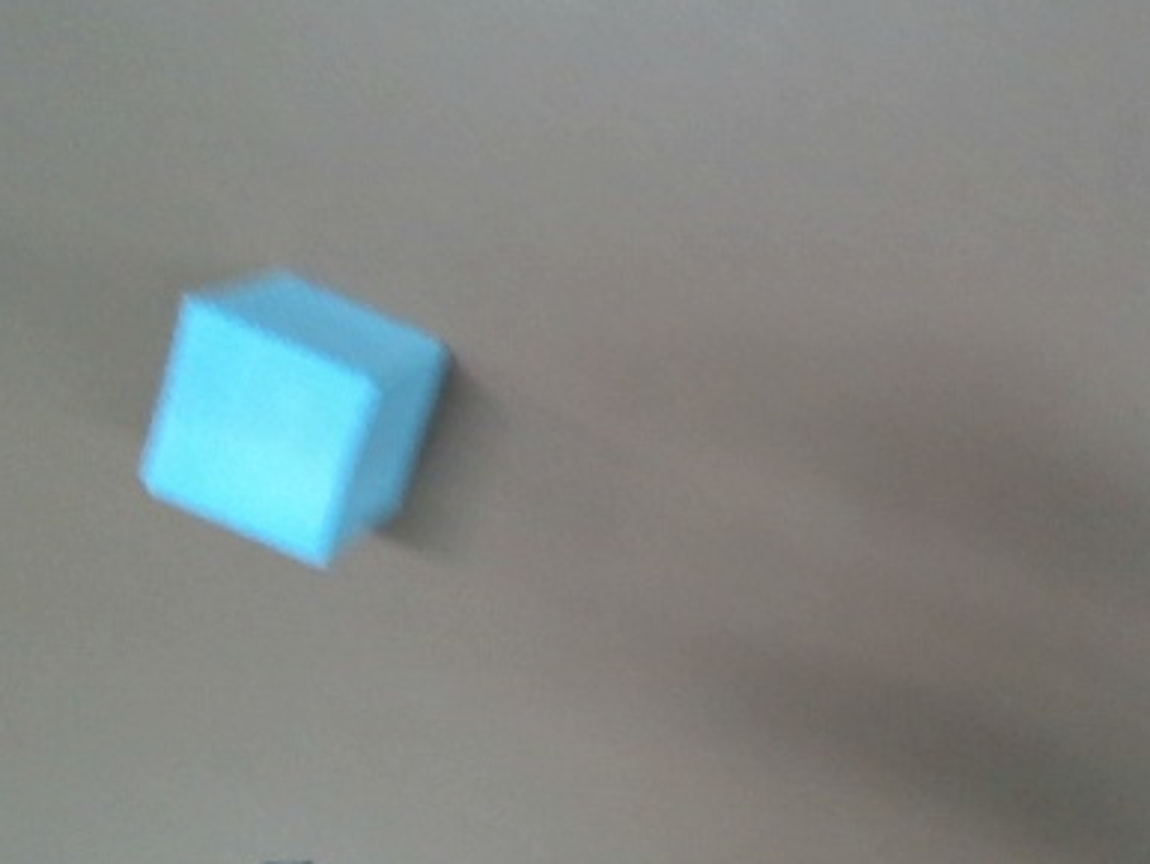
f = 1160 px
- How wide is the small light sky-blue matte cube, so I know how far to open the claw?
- 8.3 centimetres.
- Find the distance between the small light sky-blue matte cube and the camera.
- 33.2 centimetres.
